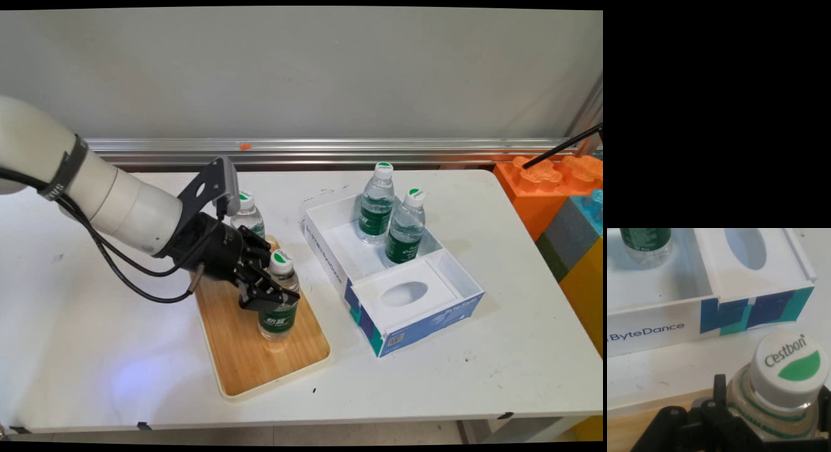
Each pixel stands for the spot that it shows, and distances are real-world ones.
**Question:** I'm wondering how far the point at (x=749, y=359) is from the point at (x=651, y=292).
**Answer:** 0.145 metres

**Question:** The point at (x=752, y=353) to the point at (x=825, y=346), how far?
**Answer:** 0.086 metres

**Question:** between the point at (x=641, y=283) and the point at (x=639, y=399) which is further from camera
**Answer:** The point at (x=641, y=283)

**Question:** Tell me how far into the scene the point at (x=825, y=346) sits, measured from the camera.
**Answer:** 0.374 metres

